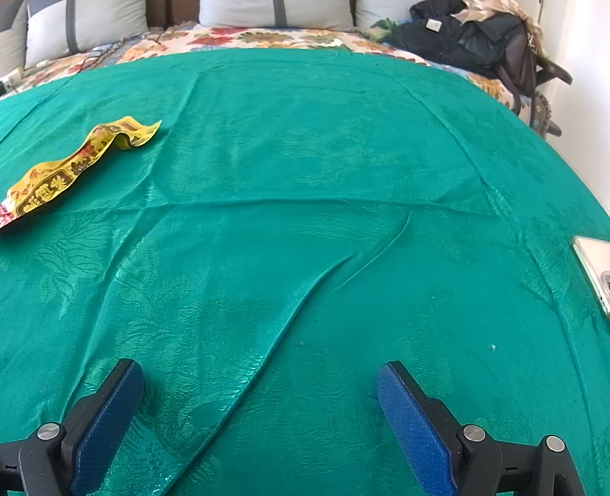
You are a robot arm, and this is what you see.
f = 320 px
Need depth of the spot at pixel column 260, row 150 from the camera. Answer in cm. Answer in a sentence. The distance between the camera and the spot at pixel column 260, row 150 comes out to 21.2 centimetres.
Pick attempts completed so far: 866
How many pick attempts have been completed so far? So far, 866 pick attempts have been completed.
Which has the lower depth value, point column 410, row 123 or point column 157, row 401? Answer in a sentence. Of point column 410, row 123 and point column 157, row 401, the lower depth value goes to point column 157, row 401.
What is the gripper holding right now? The gripper isn't holding anything; its jaws are open and empty.
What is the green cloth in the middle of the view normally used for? A cloth like that is normally used to cover and protect a surface.
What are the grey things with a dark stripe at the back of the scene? They are cushions.
